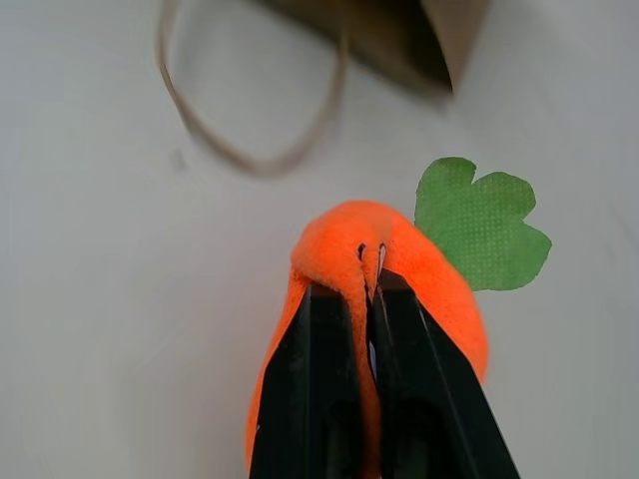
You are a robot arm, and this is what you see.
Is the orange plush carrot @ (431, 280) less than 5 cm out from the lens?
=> No.
